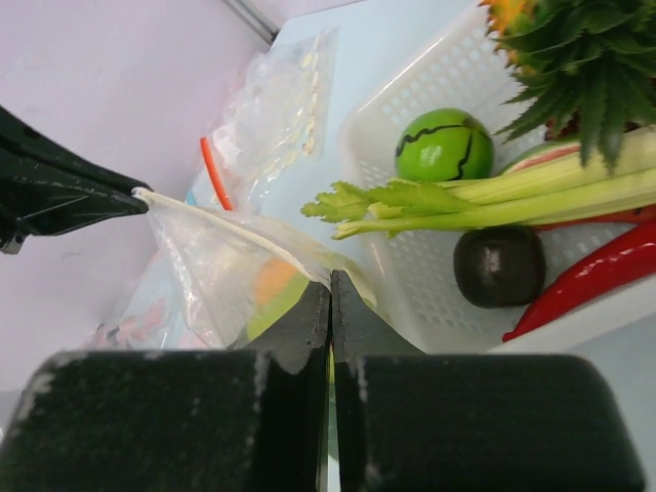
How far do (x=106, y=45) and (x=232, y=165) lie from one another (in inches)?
12.28

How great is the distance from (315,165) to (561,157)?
15.47 inches

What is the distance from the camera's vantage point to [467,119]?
13.08 inches

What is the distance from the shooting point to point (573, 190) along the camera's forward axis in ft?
0.798

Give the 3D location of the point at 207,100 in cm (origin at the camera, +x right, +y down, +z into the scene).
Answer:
(-28.4, -33.3, 84.9)

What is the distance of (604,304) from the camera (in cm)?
19.3

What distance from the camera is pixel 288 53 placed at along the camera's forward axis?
0.814 metres

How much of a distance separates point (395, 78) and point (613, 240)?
0.221 meters

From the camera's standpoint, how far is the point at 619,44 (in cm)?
19.3

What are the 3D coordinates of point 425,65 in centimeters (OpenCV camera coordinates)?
(7.7, -16.7, 34.6)

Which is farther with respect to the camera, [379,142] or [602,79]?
[379,142]

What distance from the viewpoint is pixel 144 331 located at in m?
0.696

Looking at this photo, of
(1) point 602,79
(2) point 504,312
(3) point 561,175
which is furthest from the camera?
(2) point 504,312

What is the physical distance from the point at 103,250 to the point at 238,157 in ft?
1.109

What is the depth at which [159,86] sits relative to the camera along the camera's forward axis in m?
0.779

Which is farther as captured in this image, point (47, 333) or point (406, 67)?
point (47, 333)

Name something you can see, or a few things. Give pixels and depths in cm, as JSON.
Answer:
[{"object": "red chilli", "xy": [595, 282], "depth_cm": 26.6}]

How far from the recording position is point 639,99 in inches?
7.71
